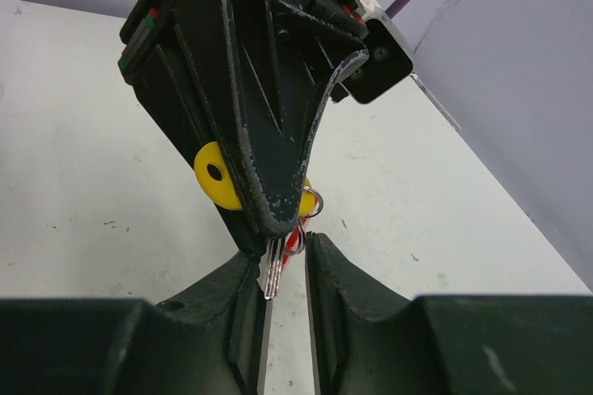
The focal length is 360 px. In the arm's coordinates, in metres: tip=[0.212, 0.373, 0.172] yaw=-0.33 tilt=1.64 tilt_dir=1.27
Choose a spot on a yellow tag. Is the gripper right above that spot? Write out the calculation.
Yellow tag: pixel (211, 172)
Spot straight below the gripper: (212, 370)
Gap right in the image ≈ -0.038 m
Gap up in the image ≈ -0.014 m (as if seen from straight overhead; perspective puts the point's pixel above the landing spot)
Image right, in the arm's axes = (cos(yaw), sin(yaw)) = (cos(-0.33), sin(-0.33)) = (0.946, -0.324)
Image up, in the arm's axes = (-sin(yaw), cos(yaw)) = (0.324, 0.946)
Move = gap right * image right + gap up * image up = -0.038 * (0.946, -0.324) + (-0.014) * (0.324, 0.946) = (-0.040, -0.001) m
New position = tip + move = (0.212, 0.373) + (-0.040, -0.001) = (0.172, 0.372) m
Distance to move = sqrt((-0.040)^2 + (-0.001)^2) = 0.040 m
Lined up (within 0.02 m)? 0.040 >= 0.02, so no
